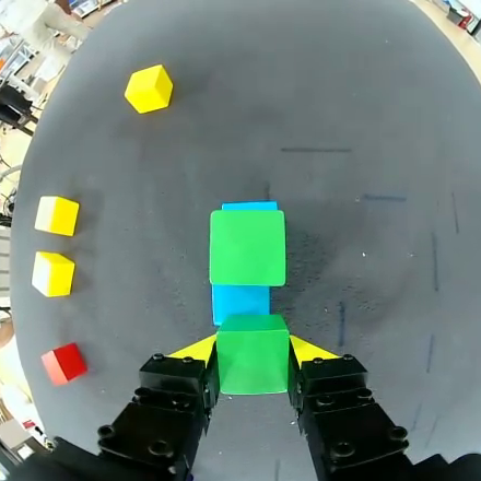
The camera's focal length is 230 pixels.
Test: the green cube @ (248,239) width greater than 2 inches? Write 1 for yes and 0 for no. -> 0
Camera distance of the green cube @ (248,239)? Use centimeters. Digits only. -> 9.0
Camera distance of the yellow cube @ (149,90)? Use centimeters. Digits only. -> 13.3
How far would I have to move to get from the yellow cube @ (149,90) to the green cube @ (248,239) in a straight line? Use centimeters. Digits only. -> 15.7
